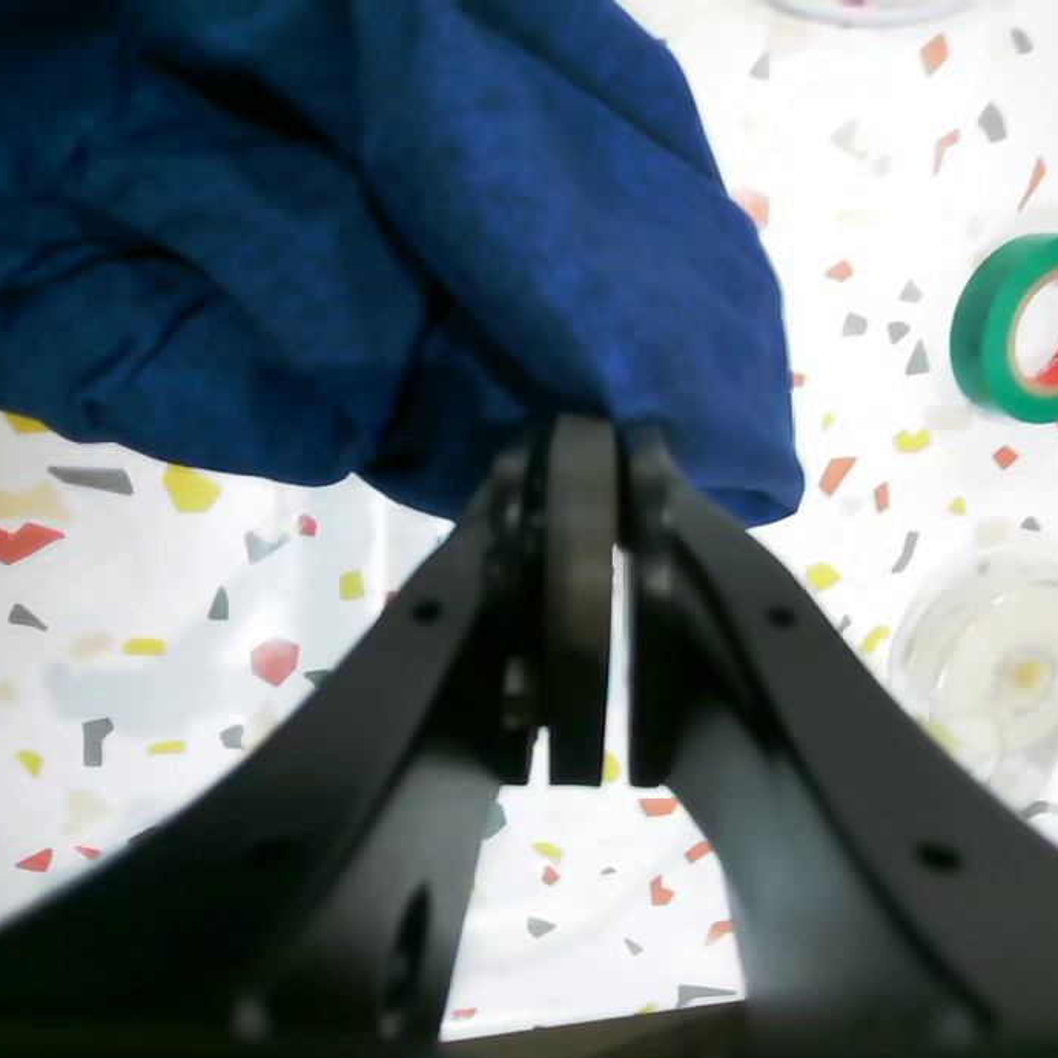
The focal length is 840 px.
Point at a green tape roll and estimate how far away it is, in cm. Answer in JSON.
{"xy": [1037, 393], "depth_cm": 24.9}
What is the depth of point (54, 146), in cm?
15.9
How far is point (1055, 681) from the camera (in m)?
0.280
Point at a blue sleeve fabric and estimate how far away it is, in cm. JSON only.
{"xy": [272, 235], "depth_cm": 17.3}
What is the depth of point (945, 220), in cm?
23.4
